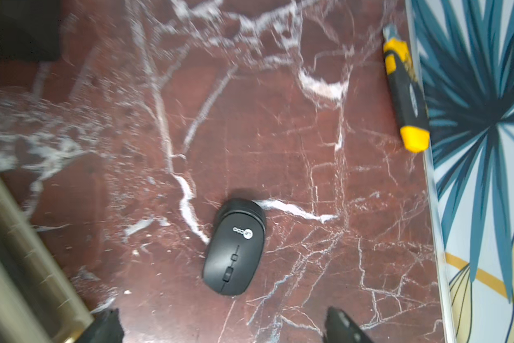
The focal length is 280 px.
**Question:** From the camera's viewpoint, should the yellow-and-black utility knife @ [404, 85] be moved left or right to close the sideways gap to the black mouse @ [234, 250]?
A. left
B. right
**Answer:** A.

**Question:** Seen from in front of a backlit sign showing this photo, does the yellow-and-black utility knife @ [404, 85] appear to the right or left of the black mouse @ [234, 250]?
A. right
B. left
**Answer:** A.

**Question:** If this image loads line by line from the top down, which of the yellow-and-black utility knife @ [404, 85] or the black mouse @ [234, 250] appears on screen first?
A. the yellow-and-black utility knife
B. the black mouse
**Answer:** A.

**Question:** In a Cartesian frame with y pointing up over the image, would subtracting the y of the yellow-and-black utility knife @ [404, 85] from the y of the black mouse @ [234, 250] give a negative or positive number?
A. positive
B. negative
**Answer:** B.

